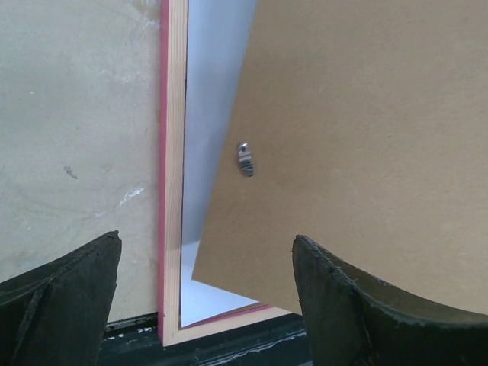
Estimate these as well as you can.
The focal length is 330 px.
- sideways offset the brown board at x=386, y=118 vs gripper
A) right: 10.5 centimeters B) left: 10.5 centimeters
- A
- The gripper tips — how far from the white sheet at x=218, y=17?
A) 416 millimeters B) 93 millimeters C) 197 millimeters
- C
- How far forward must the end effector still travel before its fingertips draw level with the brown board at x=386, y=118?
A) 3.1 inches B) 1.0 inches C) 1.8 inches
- A
